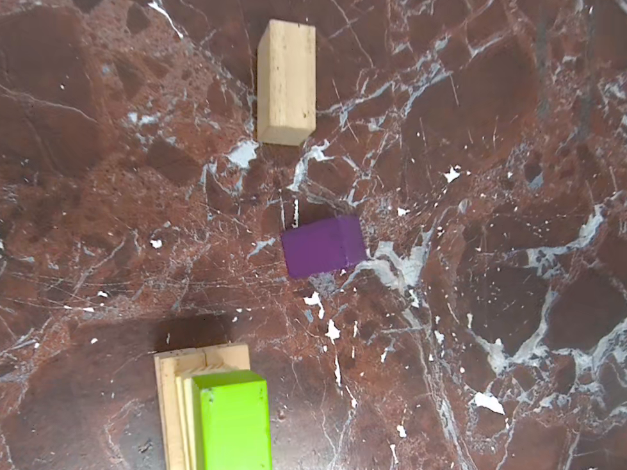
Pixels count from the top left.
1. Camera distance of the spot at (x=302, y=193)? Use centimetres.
It's about 29.4 cm away.
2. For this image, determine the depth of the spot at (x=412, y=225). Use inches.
Its depth is about 12.8 in.
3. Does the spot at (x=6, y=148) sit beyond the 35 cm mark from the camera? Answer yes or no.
No
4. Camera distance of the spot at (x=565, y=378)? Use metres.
The depth is 0.363 m.
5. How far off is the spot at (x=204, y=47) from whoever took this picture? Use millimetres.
About 280 mm.
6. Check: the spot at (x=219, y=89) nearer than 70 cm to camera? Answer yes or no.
Yes
